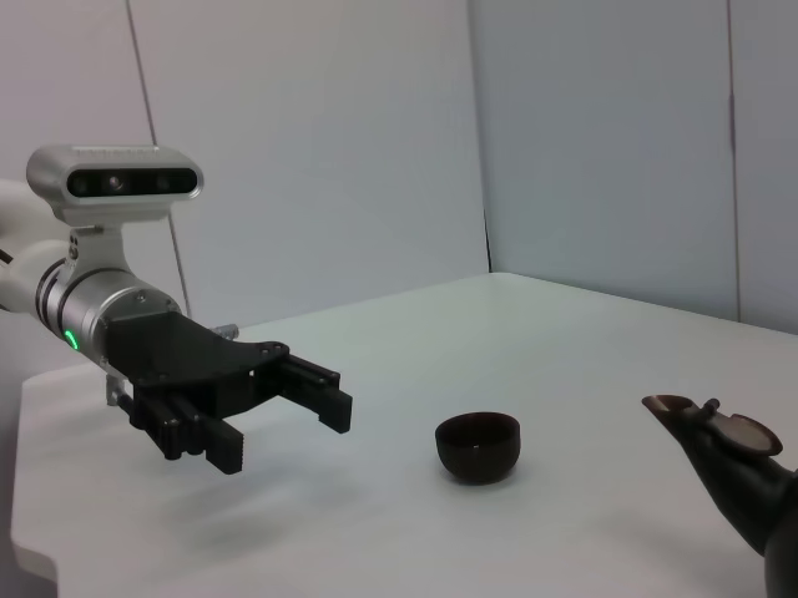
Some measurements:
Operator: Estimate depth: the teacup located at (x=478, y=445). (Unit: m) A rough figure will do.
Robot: 0.47 metres
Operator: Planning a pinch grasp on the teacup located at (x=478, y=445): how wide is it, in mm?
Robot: 49 millimetres
